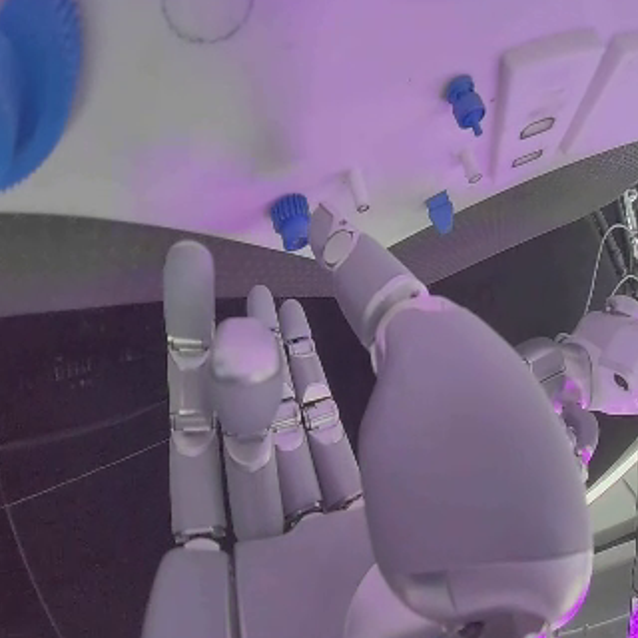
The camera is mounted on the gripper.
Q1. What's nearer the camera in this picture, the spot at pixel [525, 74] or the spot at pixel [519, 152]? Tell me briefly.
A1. That's the spot at pixel [525, 74].

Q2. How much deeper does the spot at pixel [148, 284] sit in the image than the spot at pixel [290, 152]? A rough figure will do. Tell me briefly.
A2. 56 millimeters.

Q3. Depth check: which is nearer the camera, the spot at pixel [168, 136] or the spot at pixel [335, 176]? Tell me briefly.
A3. The spot at pixel [168, 136] is closer to the camera.

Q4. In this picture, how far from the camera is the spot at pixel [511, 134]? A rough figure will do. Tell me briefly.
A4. It's 117 millimeters away.

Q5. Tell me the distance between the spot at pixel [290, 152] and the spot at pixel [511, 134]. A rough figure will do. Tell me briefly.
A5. It's about 125 millimeters.

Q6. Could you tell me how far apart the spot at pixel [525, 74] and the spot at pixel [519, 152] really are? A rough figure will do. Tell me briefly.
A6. Around 74 millimeters.

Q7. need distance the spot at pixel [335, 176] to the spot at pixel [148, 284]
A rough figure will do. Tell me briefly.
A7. Roughly 137 millimeters in a straight line.

